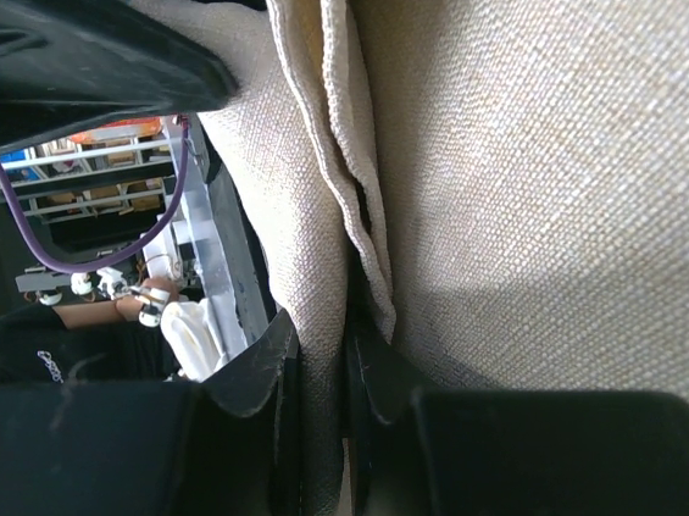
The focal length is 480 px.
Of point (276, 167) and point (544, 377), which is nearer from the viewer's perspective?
point (544, 377)

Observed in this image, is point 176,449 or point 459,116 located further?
point 459,116

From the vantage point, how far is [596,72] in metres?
0.057

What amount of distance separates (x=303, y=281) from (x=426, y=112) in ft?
0.141

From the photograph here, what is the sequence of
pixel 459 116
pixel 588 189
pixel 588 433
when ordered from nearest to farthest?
pixel 588 433, pixel 588 189, pixel 459 116

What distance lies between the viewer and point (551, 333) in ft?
0.245

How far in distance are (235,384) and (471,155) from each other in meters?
0.056

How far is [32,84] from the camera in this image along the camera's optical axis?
109 millimetres

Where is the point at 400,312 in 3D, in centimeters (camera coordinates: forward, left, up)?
(12.5, -1.5, -1.4)

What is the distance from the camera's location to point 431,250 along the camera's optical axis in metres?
0.103

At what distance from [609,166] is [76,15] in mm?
91

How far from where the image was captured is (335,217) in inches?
4.05

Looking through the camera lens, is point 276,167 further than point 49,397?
Yes

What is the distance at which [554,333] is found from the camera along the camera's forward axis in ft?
0.243

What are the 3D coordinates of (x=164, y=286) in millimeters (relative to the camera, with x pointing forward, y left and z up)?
(857, 326, -51)

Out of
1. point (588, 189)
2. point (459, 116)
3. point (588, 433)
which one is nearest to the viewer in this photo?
point (588, 433)

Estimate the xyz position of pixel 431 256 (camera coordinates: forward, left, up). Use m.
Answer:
(0.103, -0.019, 0.000)

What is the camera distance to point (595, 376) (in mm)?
68

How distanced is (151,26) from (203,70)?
0.47 inches

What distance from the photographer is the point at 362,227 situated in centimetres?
10.6

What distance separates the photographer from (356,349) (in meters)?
0.101

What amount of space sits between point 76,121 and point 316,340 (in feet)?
0.258

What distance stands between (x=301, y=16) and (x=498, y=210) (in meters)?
0.049
